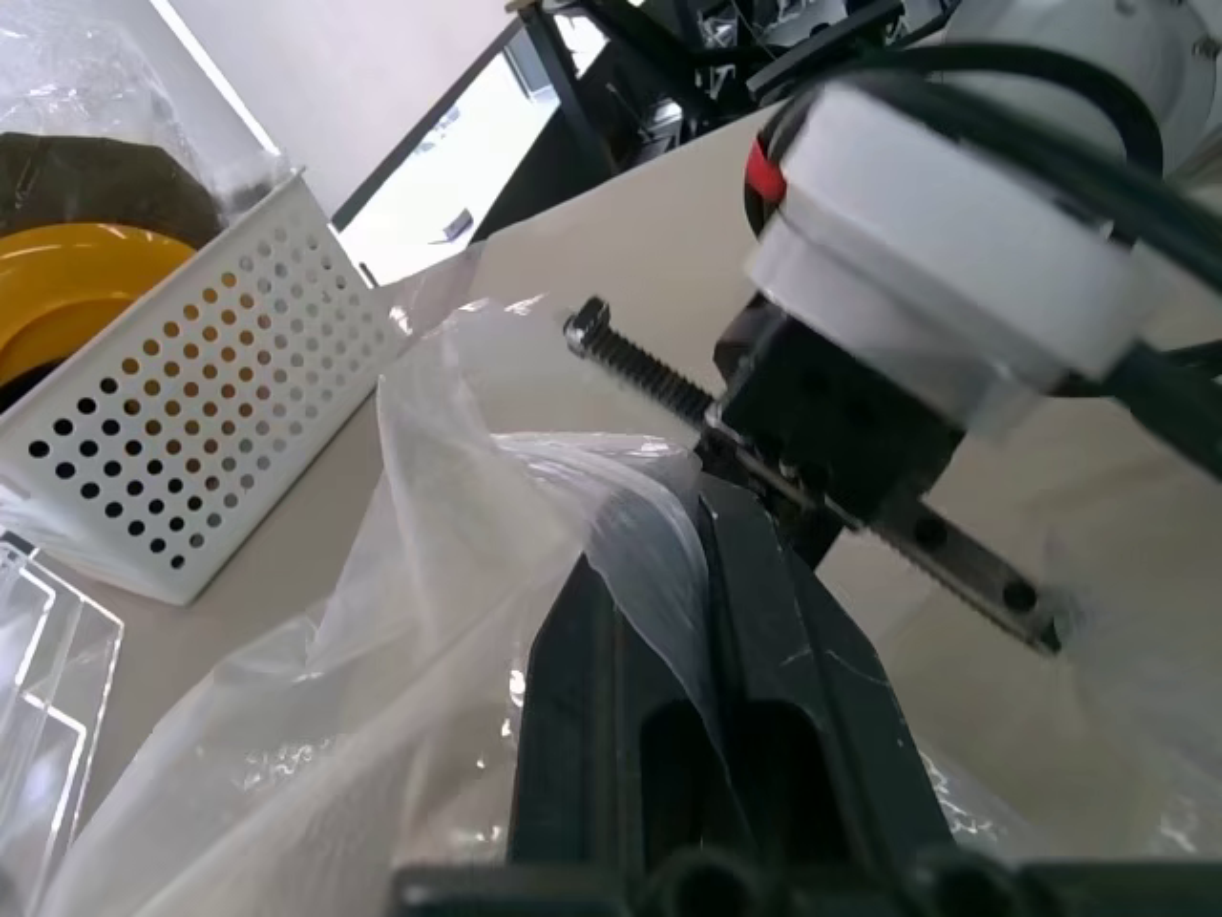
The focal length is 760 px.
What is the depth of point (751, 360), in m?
0.125
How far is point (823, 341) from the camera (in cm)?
11.8
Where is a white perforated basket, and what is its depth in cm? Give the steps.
Pixel: (163, 440)
Edges: (48, 549), (361, 283)
Apparent size = √((361 − 48)² + (549 − 283)²) = 411 px
True size ≈ 24.7 cm
Distance from the camera = focal length × true size ÷ apparent size = 760 × 24.7 ÷ 411 = 45.7 cm
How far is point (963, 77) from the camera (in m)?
0.137
